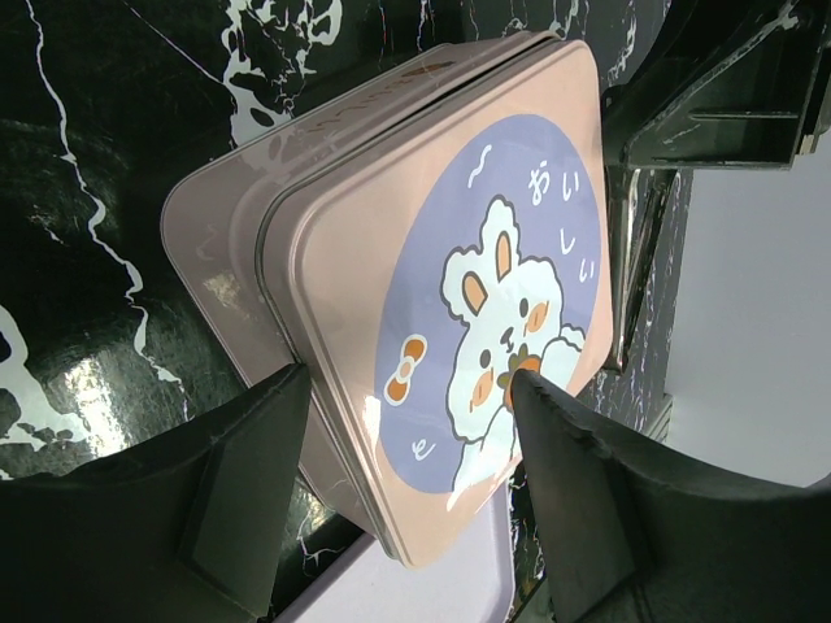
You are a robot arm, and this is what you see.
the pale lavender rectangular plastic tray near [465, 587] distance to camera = 385 mm
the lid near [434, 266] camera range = 169 mm
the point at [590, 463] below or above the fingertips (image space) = below
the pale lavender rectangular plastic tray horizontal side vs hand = right
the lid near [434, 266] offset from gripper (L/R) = right 7 mm
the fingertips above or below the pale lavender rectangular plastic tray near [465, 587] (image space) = above
